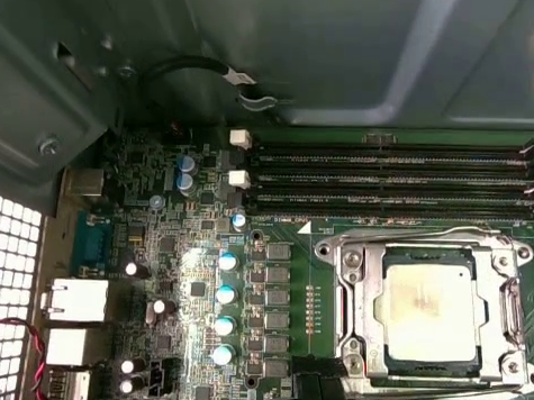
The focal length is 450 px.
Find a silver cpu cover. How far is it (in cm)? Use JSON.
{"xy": [428, 317], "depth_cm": 19.5}
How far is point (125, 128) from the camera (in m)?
0.227
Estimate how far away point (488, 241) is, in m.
0.207
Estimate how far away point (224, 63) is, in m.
0.181
